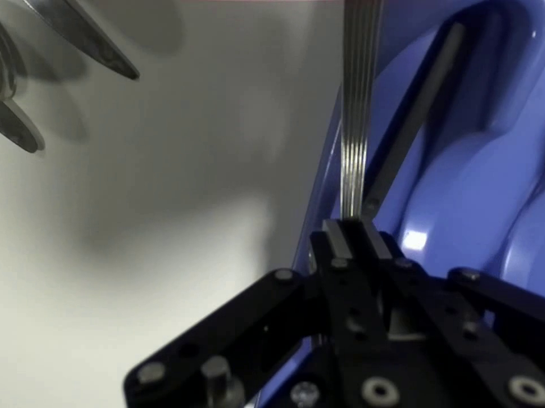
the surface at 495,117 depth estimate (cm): 18
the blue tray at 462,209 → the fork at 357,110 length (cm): 13
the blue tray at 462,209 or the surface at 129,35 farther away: blue tray at 462,209
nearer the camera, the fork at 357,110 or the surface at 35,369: fork at 357,110
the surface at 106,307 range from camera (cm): 31
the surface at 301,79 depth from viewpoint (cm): 22
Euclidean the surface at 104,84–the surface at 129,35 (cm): 3
